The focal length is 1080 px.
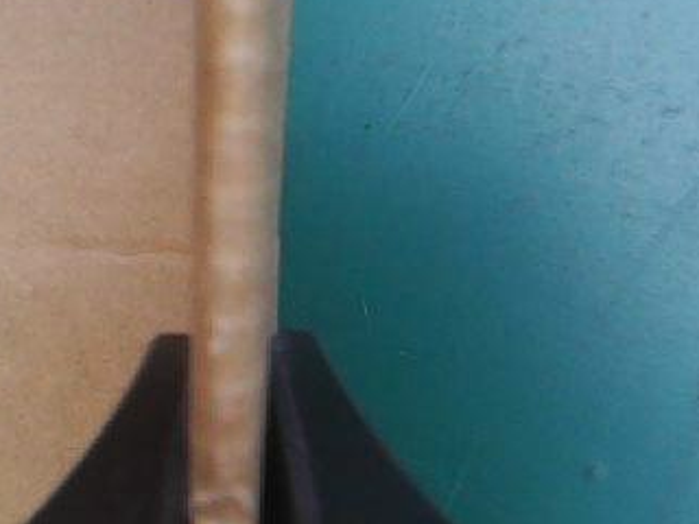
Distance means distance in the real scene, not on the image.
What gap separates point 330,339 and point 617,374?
8.1 cm

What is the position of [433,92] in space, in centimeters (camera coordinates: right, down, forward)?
(2.6, -5.2, 33.2)

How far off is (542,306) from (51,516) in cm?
24.9

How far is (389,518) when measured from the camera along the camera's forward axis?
8.6 cm

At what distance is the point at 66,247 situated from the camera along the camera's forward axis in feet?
0.55

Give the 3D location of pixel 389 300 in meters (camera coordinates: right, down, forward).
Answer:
(0.012, 0.011, 0.330)

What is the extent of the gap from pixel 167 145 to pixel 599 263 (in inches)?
7.22

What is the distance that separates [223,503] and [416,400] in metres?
0.23

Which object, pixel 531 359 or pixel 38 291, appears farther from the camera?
pixel 531 359

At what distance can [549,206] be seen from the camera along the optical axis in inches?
12.64

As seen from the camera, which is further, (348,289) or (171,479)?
(348,289)

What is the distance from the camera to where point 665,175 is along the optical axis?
1.031 feet

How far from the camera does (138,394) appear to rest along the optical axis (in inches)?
4.05

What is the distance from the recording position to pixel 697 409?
12.09 inches

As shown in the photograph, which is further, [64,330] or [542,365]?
[542,365]

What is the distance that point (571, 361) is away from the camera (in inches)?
12.43

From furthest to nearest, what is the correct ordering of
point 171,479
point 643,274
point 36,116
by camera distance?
point 643,274 > point 36,116 > point 171,479

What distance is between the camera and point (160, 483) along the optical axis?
3.46 inches

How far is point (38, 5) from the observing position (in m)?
0.15

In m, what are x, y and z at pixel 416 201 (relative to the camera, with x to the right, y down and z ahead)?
(0.020, -0.018, 0.330)

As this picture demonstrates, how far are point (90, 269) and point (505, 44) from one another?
0.636 ft

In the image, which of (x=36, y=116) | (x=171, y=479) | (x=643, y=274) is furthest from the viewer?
(x=643, y=274)

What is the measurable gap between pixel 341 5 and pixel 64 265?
19.7 centimetres
